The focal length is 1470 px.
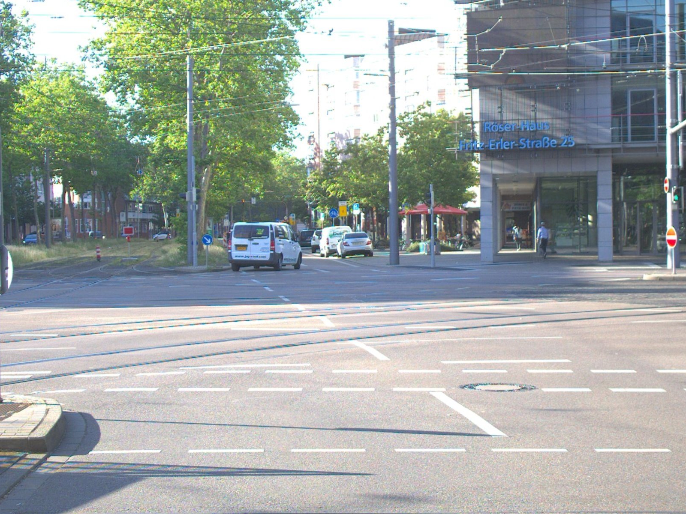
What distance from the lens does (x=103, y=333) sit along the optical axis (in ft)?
74.7

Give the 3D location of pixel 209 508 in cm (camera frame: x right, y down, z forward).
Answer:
(-74, 139, 819)

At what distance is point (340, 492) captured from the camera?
8637mm

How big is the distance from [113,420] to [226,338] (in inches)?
373

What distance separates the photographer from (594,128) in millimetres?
63129

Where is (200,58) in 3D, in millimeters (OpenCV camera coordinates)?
(-7105, -9807, 72982)

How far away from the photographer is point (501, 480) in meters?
9.05

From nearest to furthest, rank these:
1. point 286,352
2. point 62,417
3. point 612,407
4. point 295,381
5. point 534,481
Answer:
point 534,481, point 62,417, point 612,407, point 295,381, point 286,352

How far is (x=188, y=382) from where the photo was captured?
15.0m

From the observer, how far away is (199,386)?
14.5 meters

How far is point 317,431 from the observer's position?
37.2 ft

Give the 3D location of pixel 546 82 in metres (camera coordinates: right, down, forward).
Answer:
(8.66, -7.39, 62.64)

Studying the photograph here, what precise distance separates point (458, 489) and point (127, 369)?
8.80 metres

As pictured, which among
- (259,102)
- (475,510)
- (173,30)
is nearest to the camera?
(475,510)

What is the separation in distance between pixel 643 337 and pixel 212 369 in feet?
22.6

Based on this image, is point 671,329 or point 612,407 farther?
point 671,329

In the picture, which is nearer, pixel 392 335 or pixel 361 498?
pixel 361 498

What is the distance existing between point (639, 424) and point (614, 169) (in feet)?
170

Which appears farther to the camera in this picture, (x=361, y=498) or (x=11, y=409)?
(x=11, y=409)

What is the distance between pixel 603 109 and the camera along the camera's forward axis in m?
62.9

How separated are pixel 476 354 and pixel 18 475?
966cm

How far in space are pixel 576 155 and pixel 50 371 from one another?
48793 millimetres

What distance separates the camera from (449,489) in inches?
348
